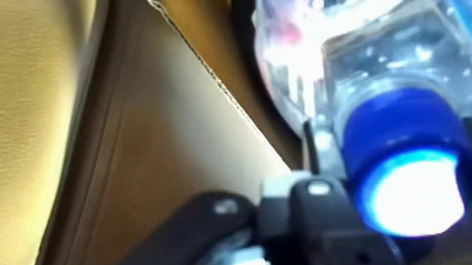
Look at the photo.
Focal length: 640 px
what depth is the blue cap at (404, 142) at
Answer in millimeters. 144
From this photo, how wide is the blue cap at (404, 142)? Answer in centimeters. 2.6
